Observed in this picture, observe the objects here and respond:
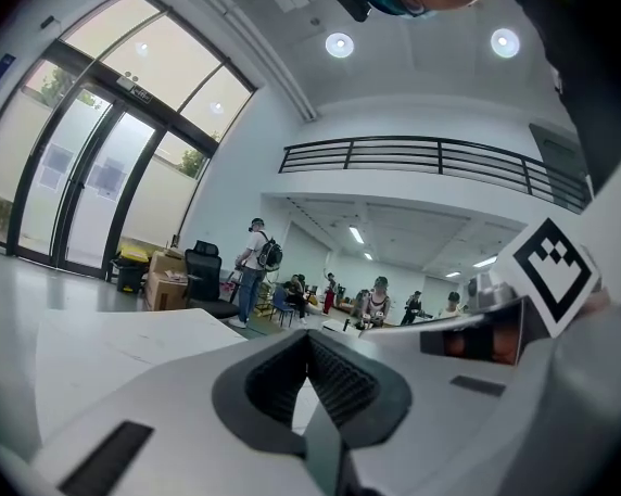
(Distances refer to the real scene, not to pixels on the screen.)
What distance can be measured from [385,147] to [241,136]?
263.2 cm

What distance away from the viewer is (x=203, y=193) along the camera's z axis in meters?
2.32

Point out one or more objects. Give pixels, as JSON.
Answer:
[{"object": "tabletop", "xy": [111, 339]}]

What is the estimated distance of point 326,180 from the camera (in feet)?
8.71

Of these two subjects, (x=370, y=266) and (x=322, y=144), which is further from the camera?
(x=370, y=266)

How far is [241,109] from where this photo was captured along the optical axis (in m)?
2.62

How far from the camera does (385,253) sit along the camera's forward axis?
5.36 meters

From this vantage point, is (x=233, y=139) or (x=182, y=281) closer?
(x=182, y=281)

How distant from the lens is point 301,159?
3.26 meters

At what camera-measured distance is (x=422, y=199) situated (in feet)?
6.28

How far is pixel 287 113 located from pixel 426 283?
22.916 feet

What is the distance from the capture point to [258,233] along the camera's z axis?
2312mm

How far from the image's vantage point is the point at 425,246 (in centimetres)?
389.7

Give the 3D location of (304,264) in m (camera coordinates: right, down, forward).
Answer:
(-0.198, 0.542, 5.396)

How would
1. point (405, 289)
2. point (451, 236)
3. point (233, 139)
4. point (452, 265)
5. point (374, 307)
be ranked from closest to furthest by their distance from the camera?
point (374, 307) < point (233, 139) < point (451, 236) < point (452, 265) < point (405, 289)

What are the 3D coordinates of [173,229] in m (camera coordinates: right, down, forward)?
(-2.253, -0.313, 2.202)

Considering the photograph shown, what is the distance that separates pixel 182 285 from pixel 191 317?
144.8 centimetres

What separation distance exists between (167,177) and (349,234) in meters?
4.84
